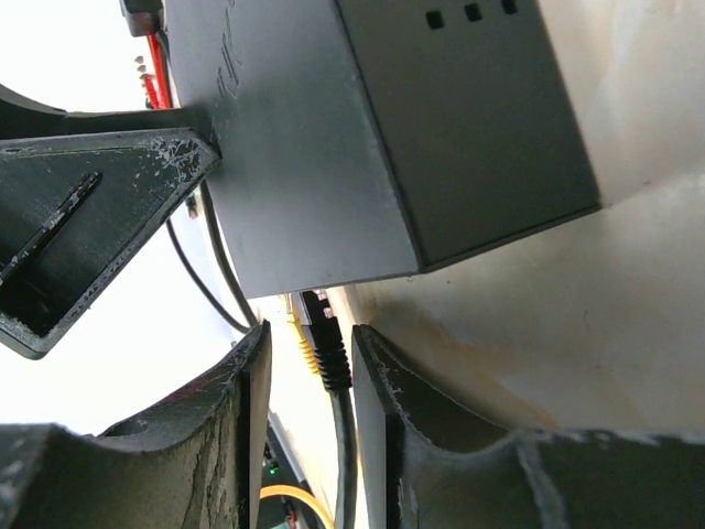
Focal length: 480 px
Q1. Sideways adjustment for the black box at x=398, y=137, in centimetres?
A1. right: 1.1 centimeters

Q2. Find the distance between the black box and the camera. I need it in centimetres.
A2. 4.8 centimeters

